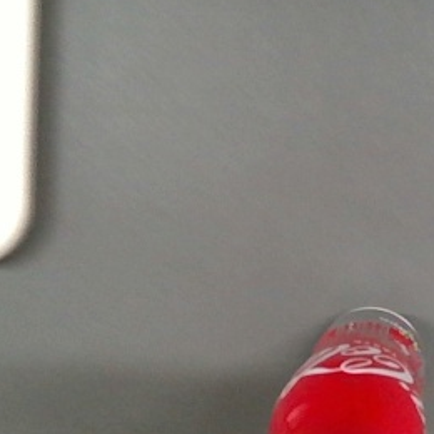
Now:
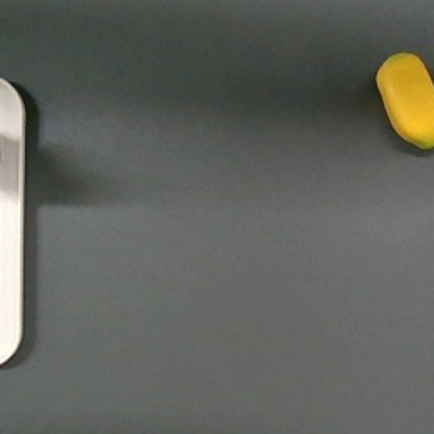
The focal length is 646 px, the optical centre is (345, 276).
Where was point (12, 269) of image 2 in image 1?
[15, 94]
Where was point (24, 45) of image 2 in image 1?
out of view
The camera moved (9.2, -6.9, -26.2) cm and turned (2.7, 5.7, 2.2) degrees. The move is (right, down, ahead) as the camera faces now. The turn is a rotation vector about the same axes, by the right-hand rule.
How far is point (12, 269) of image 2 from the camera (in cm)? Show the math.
Same point in image 1: (15, 94)
Lens distortion: small
Corrected for the turn = (15, 94) rotated by (-2.7, -5.7, -2.2) degrees = (-73, 131)
Shift in y = 131 − 269 = -138 px
Pixels from centre = 131 − 276 = -145 px
Depth = (focal length × move down − pixels from centre × move ahead) ÷ shift = (646 × (-6.9) − (-145) × (-26.2)) ÷ (-138) = (-4457.4 − 3799) ÷ (-138) = -8256.4 ÷ (-138) = 59.8 cm
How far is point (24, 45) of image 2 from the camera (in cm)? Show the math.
Same point in image 1: out of view, so can't triangulate
Depth ≈ 59.1 cm
